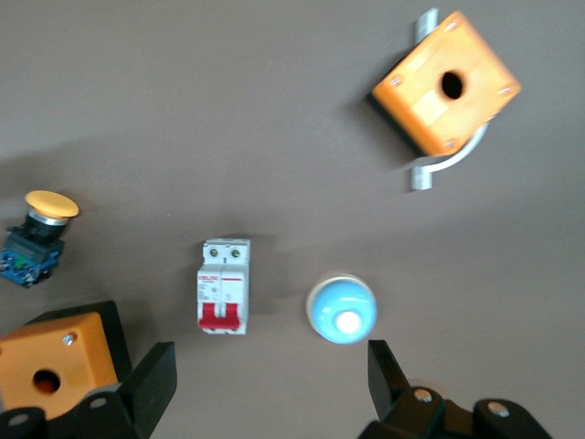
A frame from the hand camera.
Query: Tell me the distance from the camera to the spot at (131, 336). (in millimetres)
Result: About 338 mm.
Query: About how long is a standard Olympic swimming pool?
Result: About 50 metres
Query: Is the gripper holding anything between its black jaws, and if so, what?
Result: No, there is nothing held between the jaws.
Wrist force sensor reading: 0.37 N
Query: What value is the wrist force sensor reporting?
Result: The wrist force sensor reports 0.37 N.
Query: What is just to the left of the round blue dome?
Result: A white circuit breaker
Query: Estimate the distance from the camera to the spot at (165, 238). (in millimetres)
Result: About 328 mm.
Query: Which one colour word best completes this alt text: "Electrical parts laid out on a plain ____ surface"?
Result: Grey
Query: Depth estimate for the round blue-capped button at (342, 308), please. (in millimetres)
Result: About 305 mm.
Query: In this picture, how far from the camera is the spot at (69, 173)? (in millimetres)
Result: About 315 mm.
